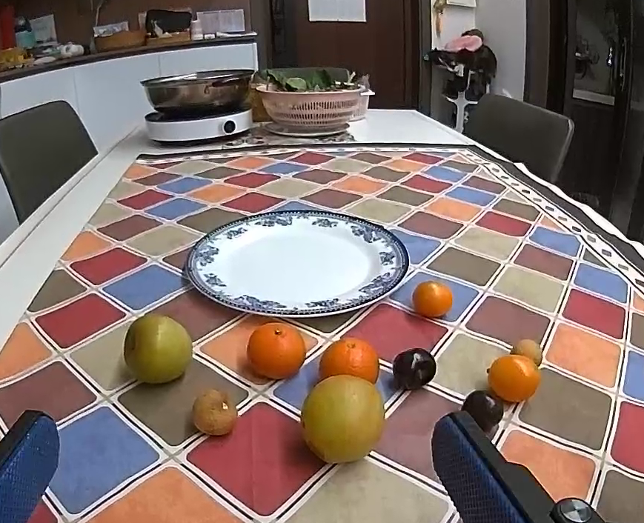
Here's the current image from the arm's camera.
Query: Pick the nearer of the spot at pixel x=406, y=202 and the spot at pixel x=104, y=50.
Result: spot at pixel x=406, y=202
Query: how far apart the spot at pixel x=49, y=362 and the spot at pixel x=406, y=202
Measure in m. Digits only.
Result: 0.482
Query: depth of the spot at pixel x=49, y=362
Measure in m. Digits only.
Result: 0.306
